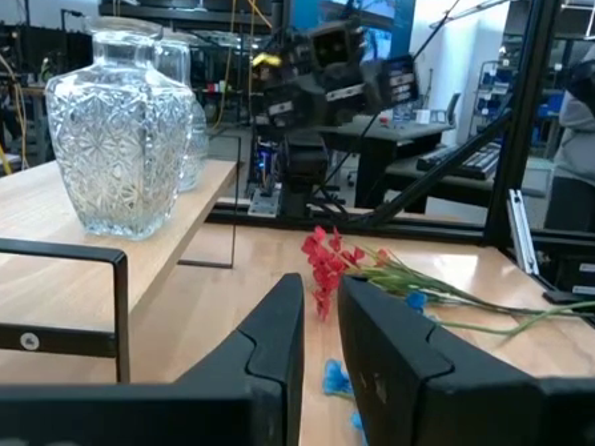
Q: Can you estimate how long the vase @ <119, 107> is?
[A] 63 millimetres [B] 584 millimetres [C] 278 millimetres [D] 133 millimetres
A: D
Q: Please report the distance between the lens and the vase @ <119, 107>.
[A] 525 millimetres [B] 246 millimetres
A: B
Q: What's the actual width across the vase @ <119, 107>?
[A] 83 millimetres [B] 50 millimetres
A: A
